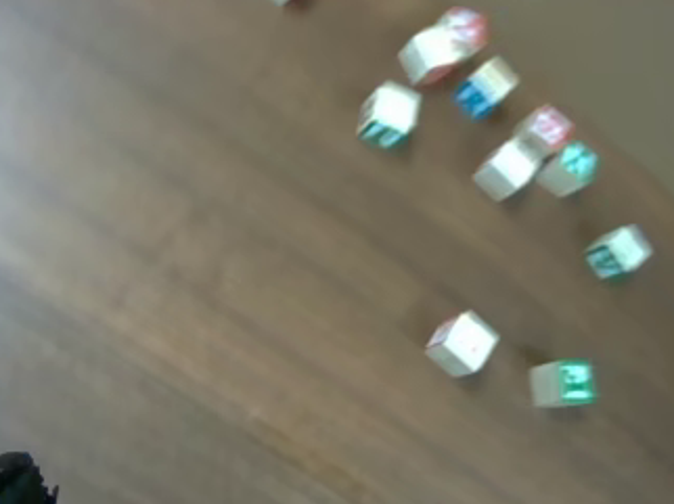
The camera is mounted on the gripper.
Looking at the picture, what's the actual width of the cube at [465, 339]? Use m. 0.043 m
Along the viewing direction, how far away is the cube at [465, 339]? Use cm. 46.1 cm
